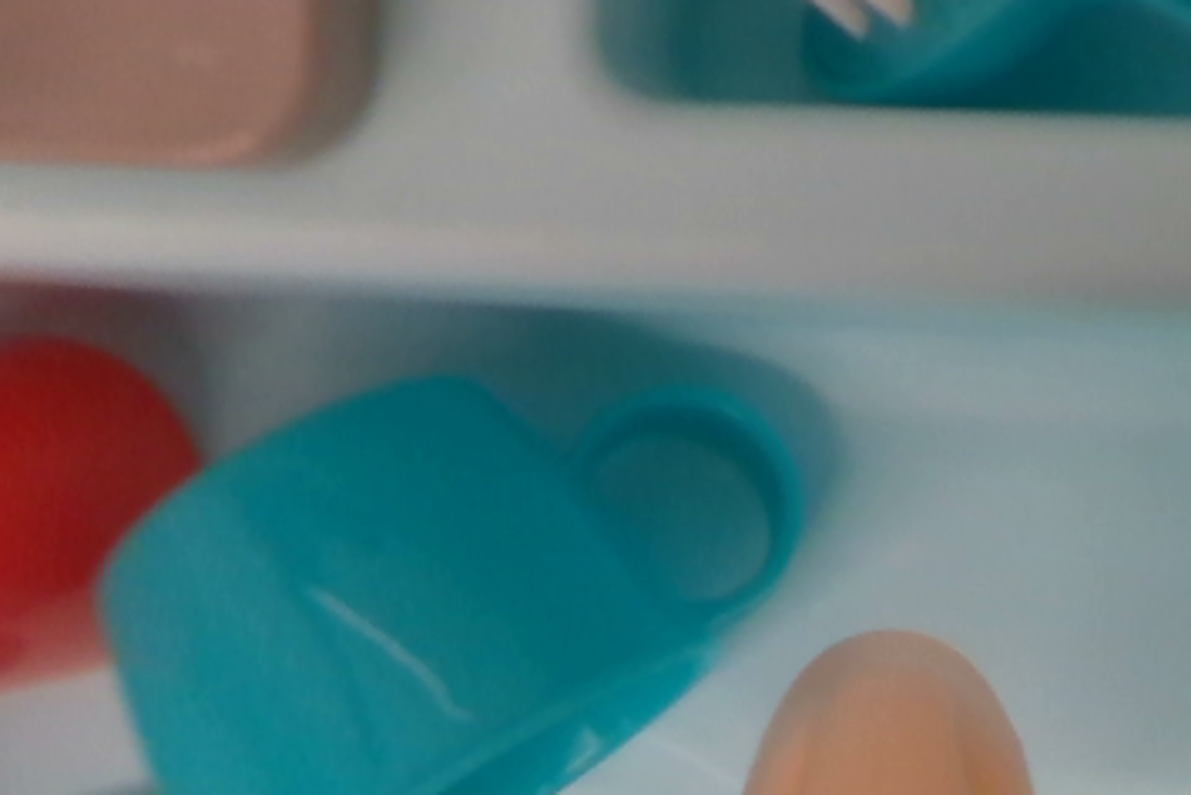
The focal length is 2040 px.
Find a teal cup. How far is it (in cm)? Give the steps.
Pixel: (400, 612)
Opposite edges: (151, 766), (767, 430)
Size in the image = √((767 - 151)² + (766 - 430)²) = 702 px
True size ≈ 7.3 cm
Depth = focal length · true size / size in the image = 2040 · 7.3 / 702 = 21.2 cm
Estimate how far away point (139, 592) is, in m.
0.204
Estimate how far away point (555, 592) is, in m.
0.205
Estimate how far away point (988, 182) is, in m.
0.178
